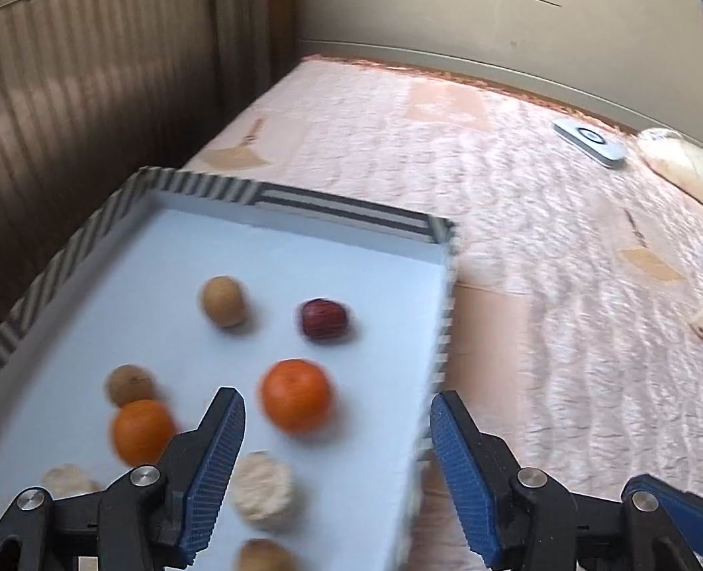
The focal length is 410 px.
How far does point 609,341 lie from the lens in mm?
231

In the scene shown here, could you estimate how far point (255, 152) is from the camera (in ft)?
1.16

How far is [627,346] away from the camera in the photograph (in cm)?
22.8

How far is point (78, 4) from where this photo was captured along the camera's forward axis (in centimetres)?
24.7

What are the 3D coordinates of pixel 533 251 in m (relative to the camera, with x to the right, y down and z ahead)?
(0.136, -0.027, 0.283)

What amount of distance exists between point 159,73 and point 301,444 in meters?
0.47

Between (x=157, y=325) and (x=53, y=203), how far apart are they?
0.714 ft

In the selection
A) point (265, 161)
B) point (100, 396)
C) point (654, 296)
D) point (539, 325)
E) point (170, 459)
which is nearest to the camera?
point (170, 459)

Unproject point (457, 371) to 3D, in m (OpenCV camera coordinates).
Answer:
(0.057, 0.046, 0.210)

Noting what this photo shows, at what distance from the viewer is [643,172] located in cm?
42.1

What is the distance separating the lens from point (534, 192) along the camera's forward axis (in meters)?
0.34

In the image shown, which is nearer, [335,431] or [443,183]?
[335,431]

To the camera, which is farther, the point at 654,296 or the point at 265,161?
the point at 265,161

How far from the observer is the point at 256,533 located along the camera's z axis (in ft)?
0.48

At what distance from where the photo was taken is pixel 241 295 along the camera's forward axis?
20.8 cm

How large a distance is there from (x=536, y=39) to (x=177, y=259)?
0.74m

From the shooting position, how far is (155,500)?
0.07 meters

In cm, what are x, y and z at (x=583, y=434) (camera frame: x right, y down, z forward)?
(12.8, 8.0, 18.6)

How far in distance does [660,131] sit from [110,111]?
26.09 inches

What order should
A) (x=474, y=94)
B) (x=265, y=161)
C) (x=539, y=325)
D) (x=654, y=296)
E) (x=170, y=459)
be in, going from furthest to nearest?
(x=474, y=94), (x=265, y=161), (x=654, y=296), (x=539, y=325), (x=170, y=459)

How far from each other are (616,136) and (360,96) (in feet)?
1.26

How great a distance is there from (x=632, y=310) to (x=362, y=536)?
246 millimetres

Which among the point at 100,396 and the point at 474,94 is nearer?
the point at 100,396
